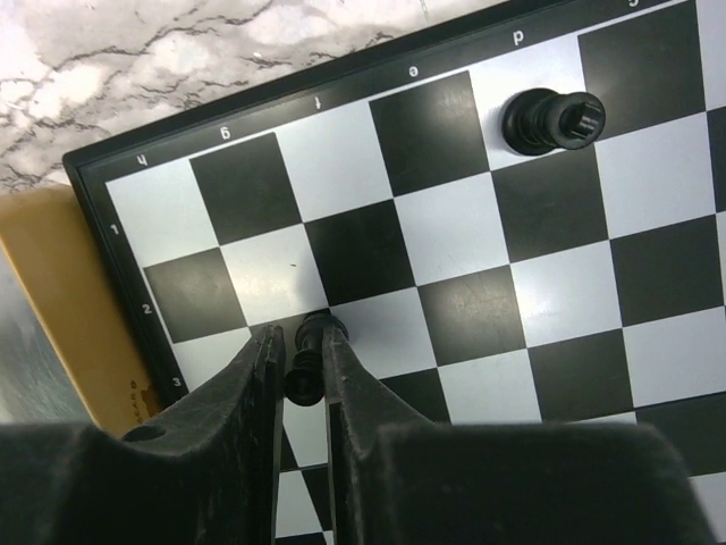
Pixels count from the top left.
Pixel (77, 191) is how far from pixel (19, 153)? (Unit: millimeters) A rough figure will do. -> 39 millimetres
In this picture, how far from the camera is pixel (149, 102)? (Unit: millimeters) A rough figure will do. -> 175 millimetres
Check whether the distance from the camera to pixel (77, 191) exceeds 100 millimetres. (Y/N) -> Y
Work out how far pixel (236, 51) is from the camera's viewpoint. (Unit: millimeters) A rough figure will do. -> 169 millimetres
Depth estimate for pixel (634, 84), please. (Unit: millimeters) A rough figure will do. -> 152 millimetres
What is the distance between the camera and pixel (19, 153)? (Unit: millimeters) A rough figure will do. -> 181 millimetres
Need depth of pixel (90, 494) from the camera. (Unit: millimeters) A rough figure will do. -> 33 millimetres
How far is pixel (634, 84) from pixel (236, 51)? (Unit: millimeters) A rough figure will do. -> 127 millimetres
